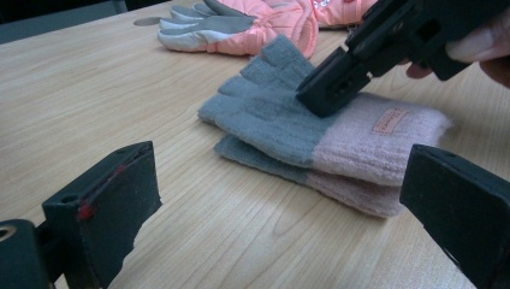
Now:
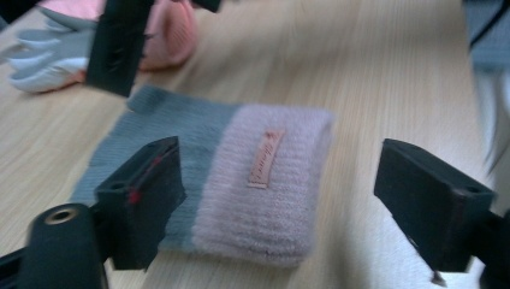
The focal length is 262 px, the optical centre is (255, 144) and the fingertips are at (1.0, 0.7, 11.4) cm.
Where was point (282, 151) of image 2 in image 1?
[407, 118]
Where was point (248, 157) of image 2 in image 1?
[373, 118]
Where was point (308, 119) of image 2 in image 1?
[429, 111]
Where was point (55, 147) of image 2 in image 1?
[180, 87]
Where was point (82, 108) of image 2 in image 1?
[207, 69]
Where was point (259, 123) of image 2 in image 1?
[386, 102]
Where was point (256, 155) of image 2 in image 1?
[383, 116]
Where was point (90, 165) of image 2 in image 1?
[221, 92]
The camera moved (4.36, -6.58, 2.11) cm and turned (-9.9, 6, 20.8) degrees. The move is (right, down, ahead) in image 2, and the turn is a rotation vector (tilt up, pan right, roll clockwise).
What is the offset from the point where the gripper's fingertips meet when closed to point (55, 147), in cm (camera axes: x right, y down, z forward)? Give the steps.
Same point in image 1: (180, 87)
Lens distortion: small
With the camera's turn undone = (180, 87) rotated by (9.9, -6, -20.8) degrees = (120, 74)
Parallax in y = 74 − 147 = -73 px
Pixels from centre = 74 − 144 = -70 px
Depth = (focal length × move down − pixels from centre × move ahead) ÷ parallax = (262 × (-6.58) − (-70) × 2.11) ÷ (-73) = (-1723.96 − (-147.7)) ÷ (-73) = -1576.26 ÷ (-73) = 21.6 cm
Right of the camera = (x − centre x) × depth ÷ focal length = (55 − 255) × 21.6 ÷ 262 = -16.5 cm
Down from the camera = (y − centre y) × depth ÷ focal length = (147 − 144) × 21.6 ÷ 262 = 0.2 cm
Offset = (right, down, depth) − fingertips = (-16.5, 0.2, 21.6) − (1.0, 0.7, 11.4) = (-17.5, -0.5, 10.2) cm
Between the fingers? no
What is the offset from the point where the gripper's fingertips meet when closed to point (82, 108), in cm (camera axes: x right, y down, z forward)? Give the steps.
Same point in image 1: (207, 69)
Lens distortion: small
With the camera's turn undone = (207, 69) rotated by (9.9, -6, -20.8) degrees = (140, 45)
Parallax in y = 45 − 108 = -63 px
Pixels from centre = 45 − 144 = -99 px
Depth = (focal length × move down − pixels from centre × move ahead) ÷ parallax = (262 × (-6.58) − (-99) × 2.11) ÷ (-63) = (-1723.96 − (-208.89)) ÷ (-63) = -1515.07 ÷ (-63) = 24.0 cm
Right of the camera ≈ -16.0 cm
Down from the camera ≈ -3.3 cm
Offset = (right, down, depth) − fingertips = (-16.0, -3.3, 24.0) − (1.0, 0.7, 11.4) = (-17.0, -4.0, 12.6) cm
Between the fingers? no
